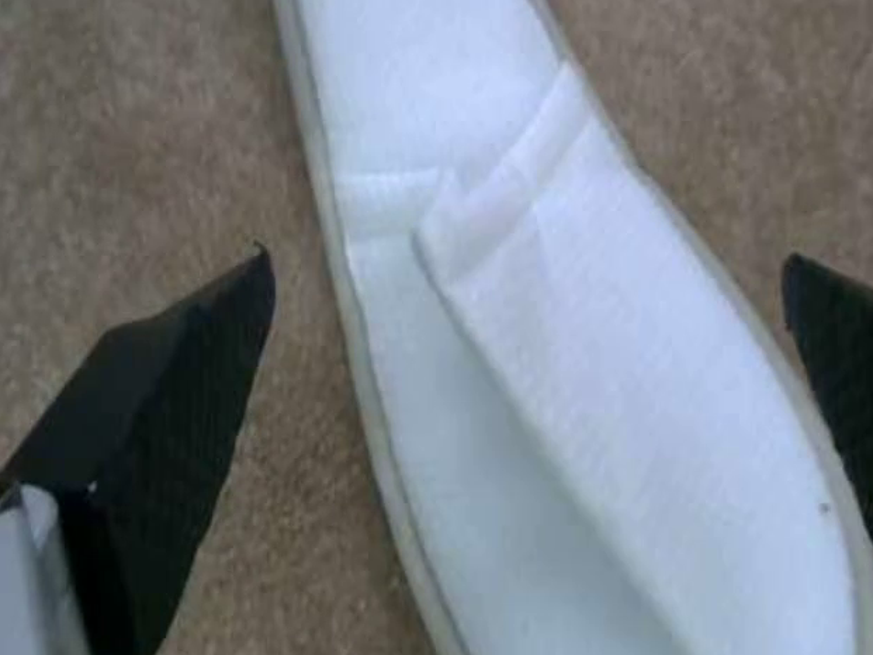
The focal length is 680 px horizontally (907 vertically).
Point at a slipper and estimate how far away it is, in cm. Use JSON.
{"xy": [526, 390], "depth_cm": 16.4}
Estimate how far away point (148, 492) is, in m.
0.083
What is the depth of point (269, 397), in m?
0.189
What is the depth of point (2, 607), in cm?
6.2
